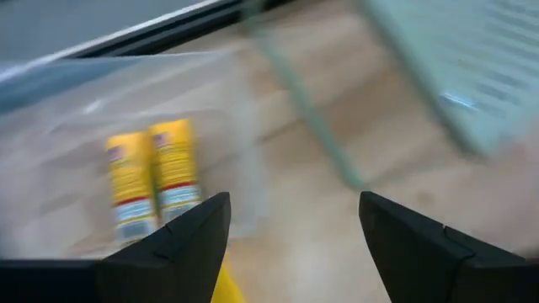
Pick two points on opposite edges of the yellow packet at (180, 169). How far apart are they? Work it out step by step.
Actual span ≈ 3.4 cm
Edges: (156, 173), (195, 168)
Apparent span = √((195 − 156)² + (173 − 168)²) = 39 px
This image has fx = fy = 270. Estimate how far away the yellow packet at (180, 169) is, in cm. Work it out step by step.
Distance = focal length × actual span / apparent span = 270 × 3.4 / 39 = 23.5 cm
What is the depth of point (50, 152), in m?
0.251
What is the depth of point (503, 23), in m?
0.164
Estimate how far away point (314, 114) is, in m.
0.299
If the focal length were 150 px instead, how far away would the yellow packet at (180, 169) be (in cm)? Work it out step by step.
Distance = focal length × actual span / apparent span = 150 × 3.4 / 39 = 13.1 cm
